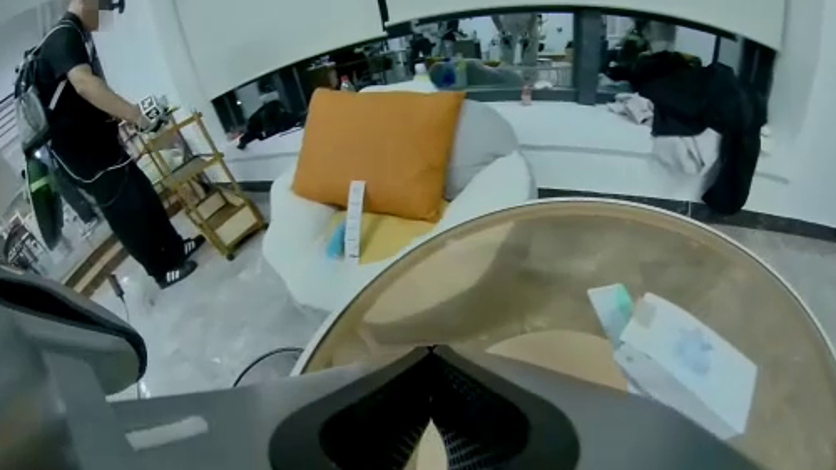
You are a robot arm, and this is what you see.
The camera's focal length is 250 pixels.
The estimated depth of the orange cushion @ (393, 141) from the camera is 664 millimetres.
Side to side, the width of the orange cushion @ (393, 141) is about 338 millimetres.
